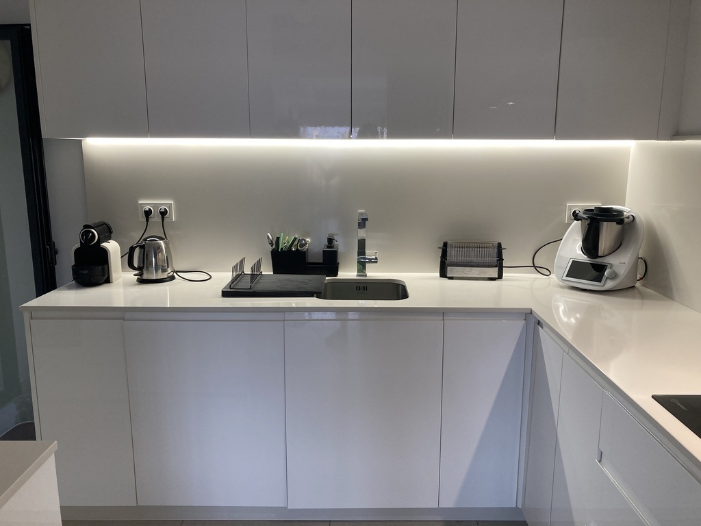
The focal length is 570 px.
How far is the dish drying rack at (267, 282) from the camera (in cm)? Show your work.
Edges: (225, 284), (324, 284)
Real span: about 41.1 cm
Span in pixels = 324 - 225 = 99 px
Depth = focal length * real span / span in pixels = 570 * 41.1 / 99 = 236.6 cm
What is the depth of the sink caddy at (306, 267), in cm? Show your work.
Edges: (271, 264), (338, 263)
Real span: about 30.9 cm
Span in pixels = sqrt((338 - 271)^2 + (264 - 263)^2) = 67 px
Depth = focal length * real span / span in pixels = 570 * 30.9 / 67 = 262.9 cm
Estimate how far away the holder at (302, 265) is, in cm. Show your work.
Edges: (271, 262), (338, 263)
Real span: about 31.0 cm
Span in pixels = sqrt((338 - 271)^2 + (263 - 262)^2) = 67 px
Depth = focal length * real span / span in pixels = 570 * 31.0 / 67 = 263.7 cm
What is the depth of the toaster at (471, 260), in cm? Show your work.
Edges: (440, 260), (503, 261)
Real span: about 28.6 cm
Span in pixels = sqrt((503 - 440)^2 + (261 - 260)^2) = 63 px
Depth = focal length * real span / span in pixels = 570 * 28.6 / 63 = 258.8 cm
